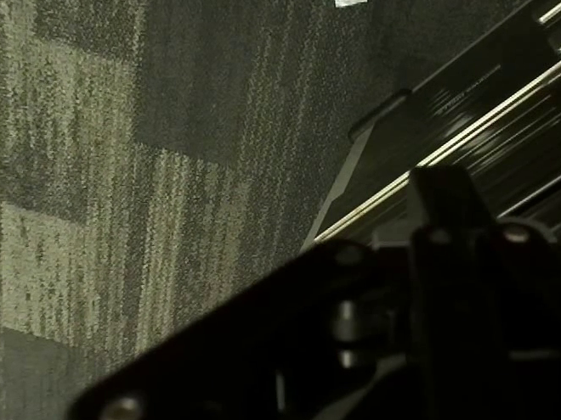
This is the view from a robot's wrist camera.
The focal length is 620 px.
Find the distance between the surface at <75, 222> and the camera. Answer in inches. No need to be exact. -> 47 in
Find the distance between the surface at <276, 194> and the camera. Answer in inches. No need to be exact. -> 41 in
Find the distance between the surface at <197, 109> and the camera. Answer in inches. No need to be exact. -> 40 in
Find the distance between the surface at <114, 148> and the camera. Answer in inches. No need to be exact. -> 43 in
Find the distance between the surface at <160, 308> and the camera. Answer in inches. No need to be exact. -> 47 in
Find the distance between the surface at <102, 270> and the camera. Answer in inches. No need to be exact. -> 48 in
